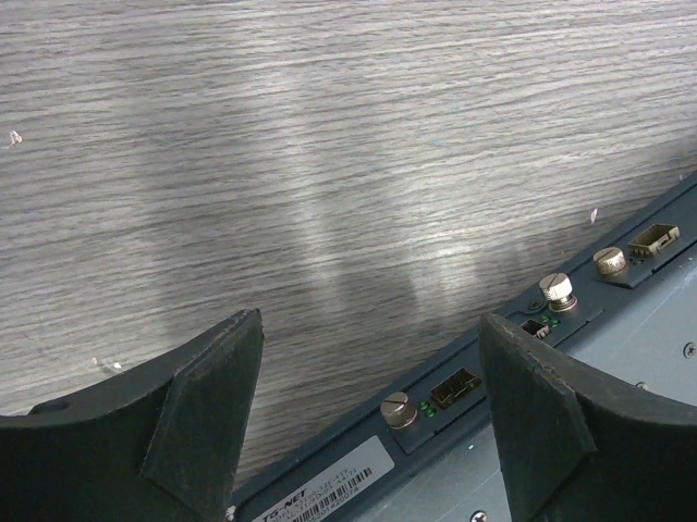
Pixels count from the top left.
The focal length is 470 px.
distance from camera to the spot at pixel (389, 216)?
a. 2 in
b. 3 in
c. 6 in
d. 13 in
c. 6 in
distance from camera to the spot at pixel (337, 295)?
a. 6 in
b. 3 in
c. 14 in
a. 6 in
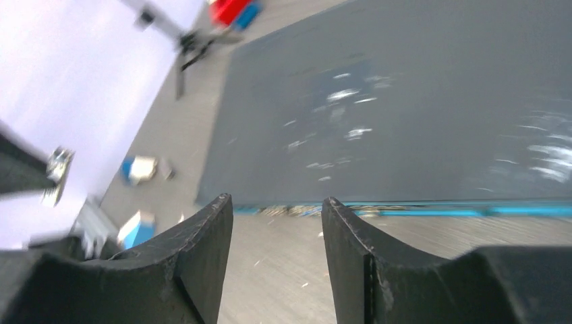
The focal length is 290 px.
distance from camera to the spot at pixel (231, 178)?
a. 5 in
b. 16 in
c. 9 in
d. 3 in
b. 16 in
distance from camera to the spot at pixel (374, 73)?
a. 6 in
b. 9 in
c. 13 in
c. 13 in
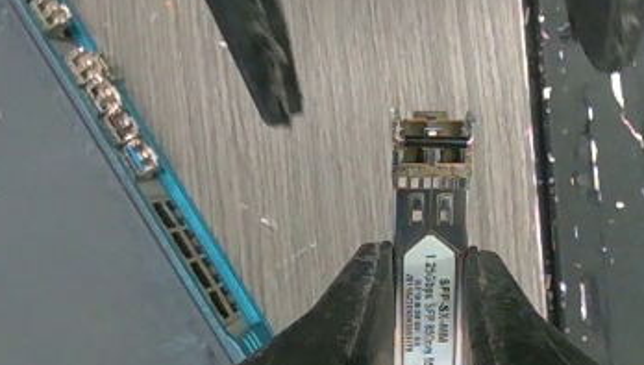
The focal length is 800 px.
distance from camera to the spot at pixel (197, 0)?
a. 6 in
b. 14 in
c. 9 in
b. 14 in
distance from camera to the spot at pixel (274, 138)?
a. 23 in
b. 14 in
b. 14 in
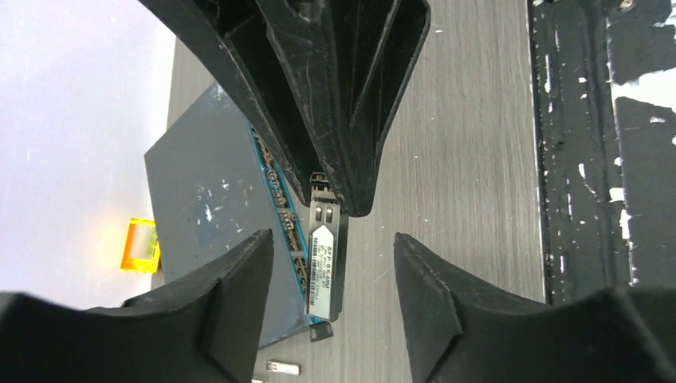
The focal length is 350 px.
distance from camera to the spot at pixel (19, 99)?
a. 13 in
b. 23 in
c. 8 in
d. 4 in
b. 23 in
distance from camera to the spot at pixel (451, 30)?
a. 9 in
b. 31 in
c. 16 in
d. 59 in
c. 16 in
